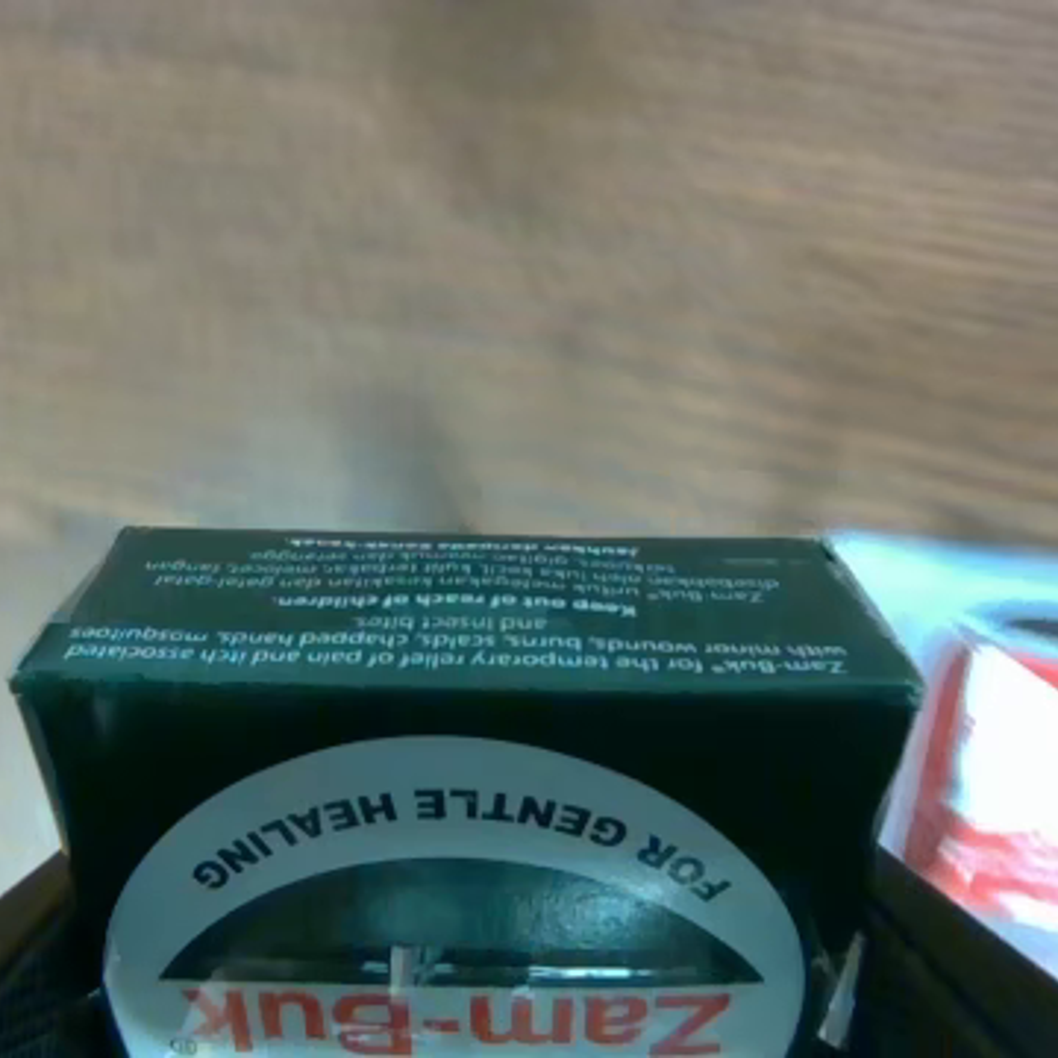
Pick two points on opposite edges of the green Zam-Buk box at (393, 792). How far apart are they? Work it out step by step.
Physical size: about 5.8 cm
Edges: (51, 792), (880, 792)
Size in pixels = 880 - 51 = 829 px
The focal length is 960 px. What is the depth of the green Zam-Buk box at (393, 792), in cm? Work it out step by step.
Distance from the camera = focal length * physical size / size in pixels = 960 * 5.8 / 829 = 6.7 cm
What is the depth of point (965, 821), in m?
0.277
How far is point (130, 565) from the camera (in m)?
0.076
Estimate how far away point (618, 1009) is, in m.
0.073
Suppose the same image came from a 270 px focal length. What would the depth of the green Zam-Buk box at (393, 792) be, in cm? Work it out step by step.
Distance from the camera = focal length * physical size / size in pixels = 270 * 5.8 / 829 = 1.9 cm
